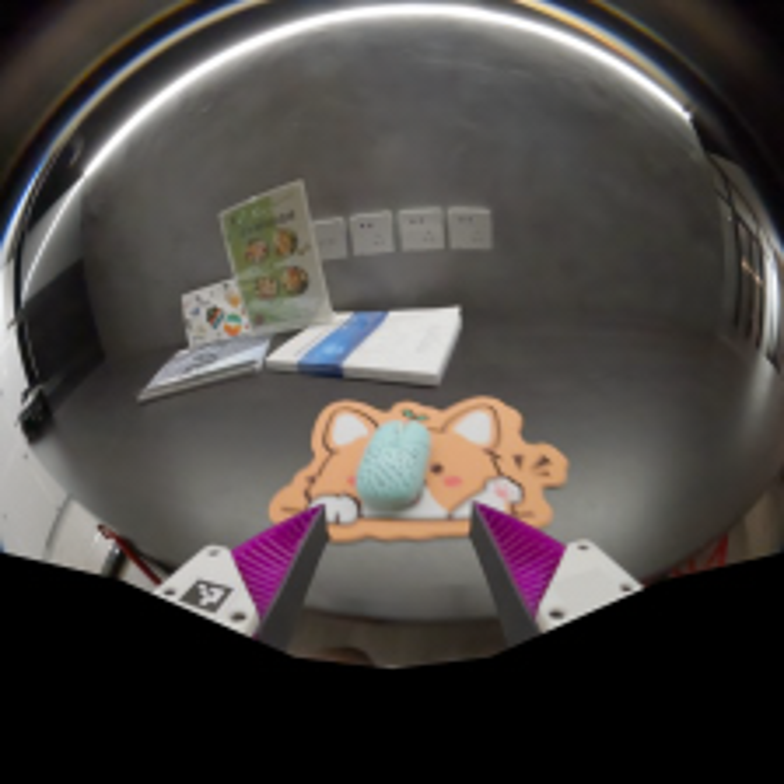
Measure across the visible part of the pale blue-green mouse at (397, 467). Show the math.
Physical size ≈ 5.7 cm
Endpoints: (358, 467), (425, 467)
Size in pixels = 425 - 358 = 67 px
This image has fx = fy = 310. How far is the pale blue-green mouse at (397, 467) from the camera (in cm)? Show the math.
Depth = focal length · physical size / size in pixels = 310 · 5.7 / 67 = 26.4 cm
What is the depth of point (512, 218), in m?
0.533
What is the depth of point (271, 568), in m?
0.095
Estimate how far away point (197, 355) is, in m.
0.609
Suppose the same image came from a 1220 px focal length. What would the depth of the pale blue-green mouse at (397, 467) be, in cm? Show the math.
Depth = focal length · physical size / size in pixels = 1220 · 5.7 / 67 = 103.8 cm
